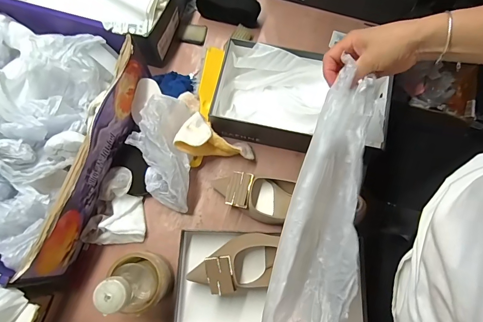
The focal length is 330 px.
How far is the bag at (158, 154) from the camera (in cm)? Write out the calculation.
Edge pixels: (162, 94), (161, 203)
Physical span ≈ 18.3 cm
Span in the image = √((162 − 161)² + (203 − 94)²) = 109 px
Depth = focal length × physical span ÷ span in the image = 330 × 18.3 ÷ 109 = 55.4 cm
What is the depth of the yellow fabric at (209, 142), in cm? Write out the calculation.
Edge pixels: (189, 117), (254, 160)
Physical span ≈ 13.7 cm
Span in the image = √((254 − 189)² + (160 − 117)²) = 78 px
Depth = focal length × physical span ÷ span in the image = 330 × 13.7 ÷ 78 = 58.0 cm
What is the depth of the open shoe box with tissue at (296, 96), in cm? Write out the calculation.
Edge pixels: (216, 84), (388, 119)
Physical span ≈ 32.2 cm
Span in the image = √((388 − 216)² + (119 − 84)²) = 176 px
Depth = focal length × physical span ÷ span in the image = 330 × 32.2 ÷ 176 = 60.4 cm
